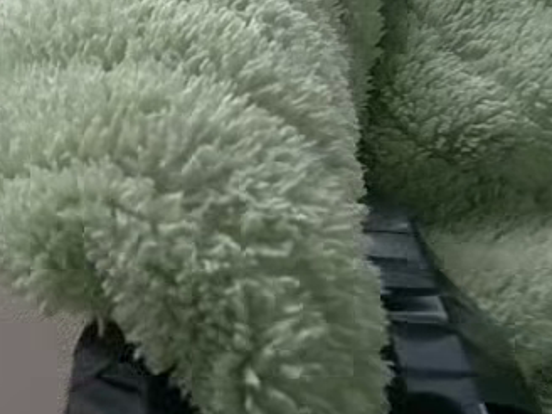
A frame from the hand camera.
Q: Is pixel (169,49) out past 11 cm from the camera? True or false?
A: false
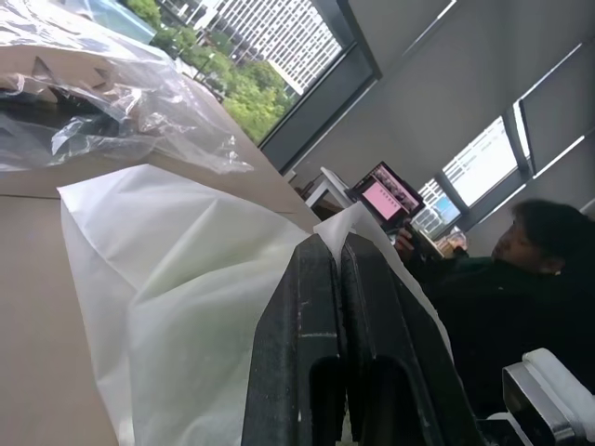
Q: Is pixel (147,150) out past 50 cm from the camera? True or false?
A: false
